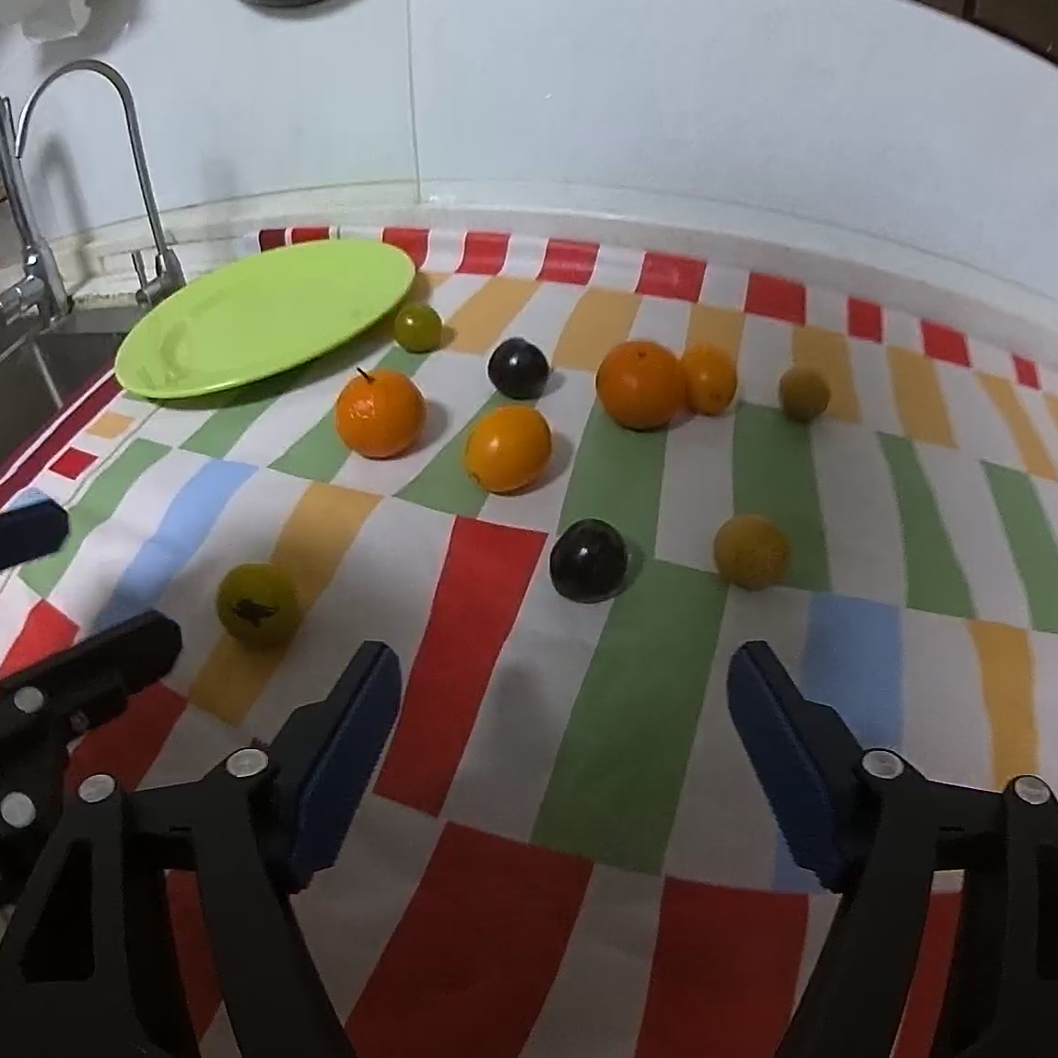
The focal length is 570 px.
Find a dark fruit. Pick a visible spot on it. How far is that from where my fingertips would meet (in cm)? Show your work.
Where the fingertips would meet: pixel (569, 650), depth ≈ 12.9 cm
Dark fruit: pixel (589, 557), depth ≈ 18.3 cm
Ahead = object depth − fingertip depth = 18.3 − 12.9 = 5.4 cm
Right of the fingertips ≈ 0.7 cm
Down from the fingertips ≈ -1.6 cm
Straight-line distance = √(ahead² + right² + down²) = √(5.4² + 0.7² + (-1.6)²) = 5.7 cm
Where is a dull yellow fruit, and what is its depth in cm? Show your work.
Pixel: (752, 552)
Edges: (751, 514), (751, 589)
Span in the image = 589 − 514 = 75 px
Physical span ≈ 2.6 cm
Depth = focal length × physical span / span in the image = 570 × 2.6 / 75 = 19.8 cm
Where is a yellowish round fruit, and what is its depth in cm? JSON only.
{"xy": [256, 598], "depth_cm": 16.4}
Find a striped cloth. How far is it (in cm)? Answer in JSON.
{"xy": [568, 868], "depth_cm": 12.9}
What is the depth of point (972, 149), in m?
0.265
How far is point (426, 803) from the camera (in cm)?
14.1
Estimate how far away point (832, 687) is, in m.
0.167
